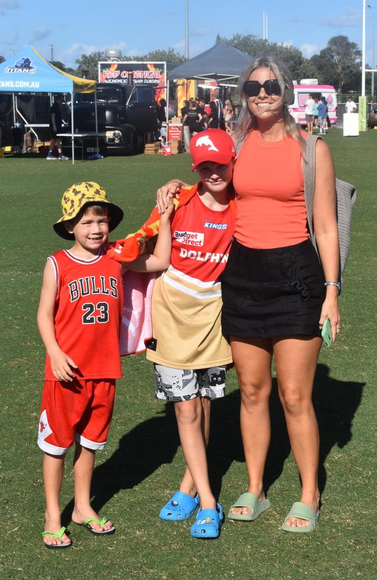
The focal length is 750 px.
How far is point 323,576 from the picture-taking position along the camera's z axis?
302cm

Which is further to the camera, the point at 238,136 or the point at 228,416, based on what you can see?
the point at 228,416

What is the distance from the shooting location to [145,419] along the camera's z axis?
15.3ft

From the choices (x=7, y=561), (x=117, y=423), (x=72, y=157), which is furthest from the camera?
(x=72, y=157)

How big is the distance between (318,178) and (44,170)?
18249 millimetres

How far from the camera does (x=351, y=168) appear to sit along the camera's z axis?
19.3m

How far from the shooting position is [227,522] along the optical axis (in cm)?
347

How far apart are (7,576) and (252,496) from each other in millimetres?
1141

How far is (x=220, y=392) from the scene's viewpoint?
11.3 feet

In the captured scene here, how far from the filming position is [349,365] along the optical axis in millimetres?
5562

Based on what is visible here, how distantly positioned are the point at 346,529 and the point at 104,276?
1.56m

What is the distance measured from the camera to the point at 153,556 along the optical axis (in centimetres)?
317

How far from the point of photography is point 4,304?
23.5ft

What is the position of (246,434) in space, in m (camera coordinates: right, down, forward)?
(0.27, 0.68, 3.52)

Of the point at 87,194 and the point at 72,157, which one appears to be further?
the point at 72,157

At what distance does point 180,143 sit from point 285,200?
2582cm

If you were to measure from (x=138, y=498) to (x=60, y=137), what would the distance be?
22758mm

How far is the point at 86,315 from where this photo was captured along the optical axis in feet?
10.4

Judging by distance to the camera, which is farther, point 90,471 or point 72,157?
point 72,157

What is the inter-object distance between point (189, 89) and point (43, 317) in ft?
126

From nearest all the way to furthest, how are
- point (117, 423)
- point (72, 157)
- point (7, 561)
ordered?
point (7, 561) < point (117, 423) < point (72, 157)

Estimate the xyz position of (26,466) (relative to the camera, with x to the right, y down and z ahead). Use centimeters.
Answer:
(-86, 94, 401)

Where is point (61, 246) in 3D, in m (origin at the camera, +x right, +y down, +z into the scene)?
(-1.64, -0.57, 9.73)
